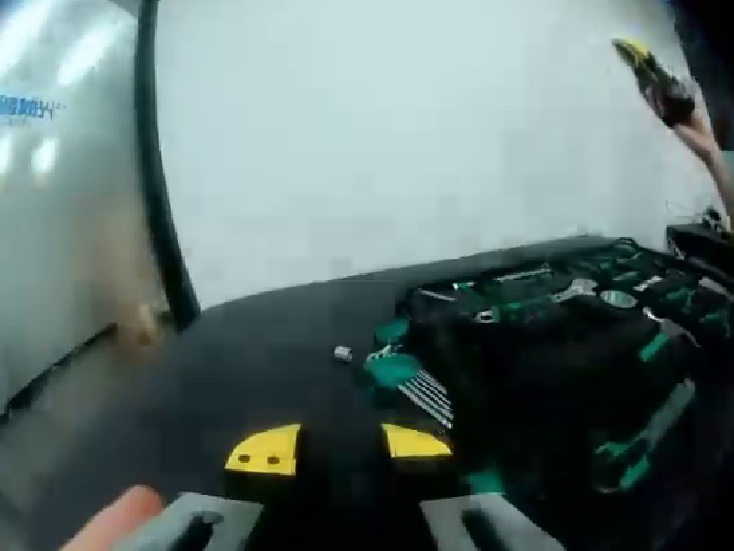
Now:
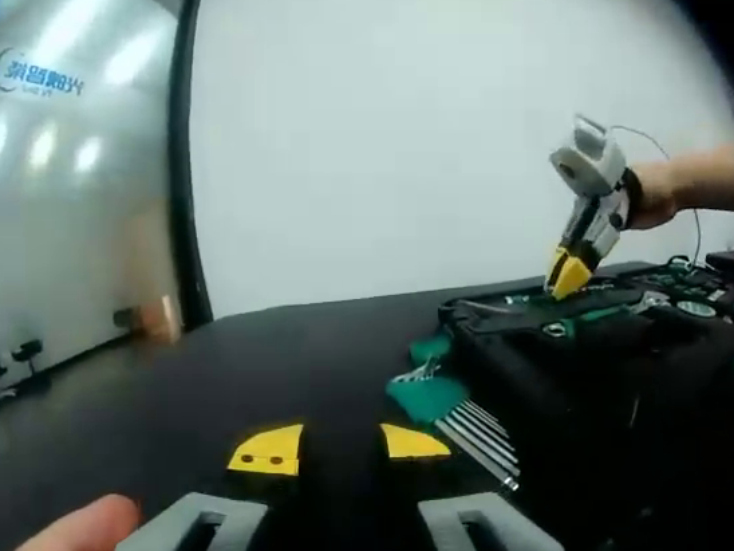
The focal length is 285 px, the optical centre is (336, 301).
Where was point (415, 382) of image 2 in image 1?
[384, 357]
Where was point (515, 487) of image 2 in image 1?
[452, 428]
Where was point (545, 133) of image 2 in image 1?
[503, 118]
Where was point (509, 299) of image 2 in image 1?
[456, 285]
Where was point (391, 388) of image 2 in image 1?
[367, 363]
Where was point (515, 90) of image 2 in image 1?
[476, 77]
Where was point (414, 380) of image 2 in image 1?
[383, 356]
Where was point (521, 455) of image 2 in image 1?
[457, 407]
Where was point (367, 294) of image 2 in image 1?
[336, 270]
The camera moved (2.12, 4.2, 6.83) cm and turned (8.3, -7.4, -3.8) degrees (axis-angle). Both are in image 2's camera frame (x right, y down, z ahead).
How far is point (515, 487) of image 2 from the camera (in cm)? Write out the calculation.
In image 1: (452, 428)
Lens distortion: too large to triangulate
Depth by eye: about 8.6 cm
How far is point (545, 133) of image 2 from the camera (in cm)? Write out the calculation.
In image 1: (503, 118)
Lens distortion: too large to triangulate
Depth by eye: about 44.5 cm
